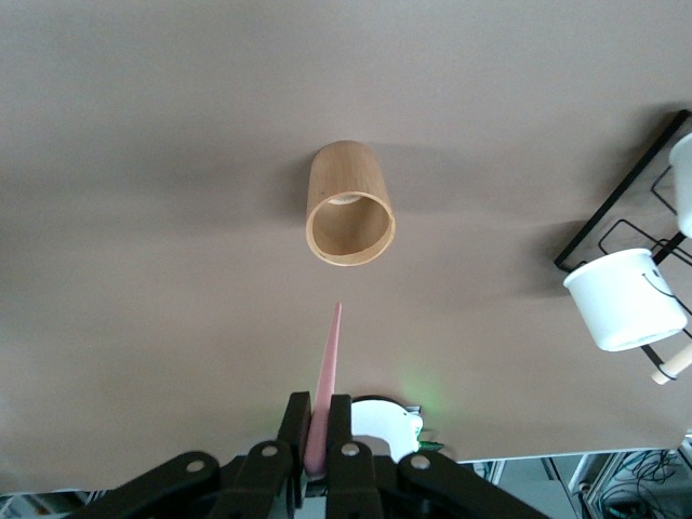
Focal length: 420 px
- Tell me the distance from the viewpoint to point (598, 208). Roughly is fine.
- Looks like 517 millimetres.
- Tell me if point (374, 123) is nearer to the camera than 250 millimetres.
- no
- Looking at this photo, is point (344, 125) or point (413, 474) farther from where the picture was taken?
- That would be point (344, 125).
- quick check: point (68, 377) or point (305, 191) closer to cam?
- Point (305, 191), by the look of it.
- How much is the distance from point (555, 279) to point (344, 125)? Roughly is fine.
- Around 366 millimetres, point to point.
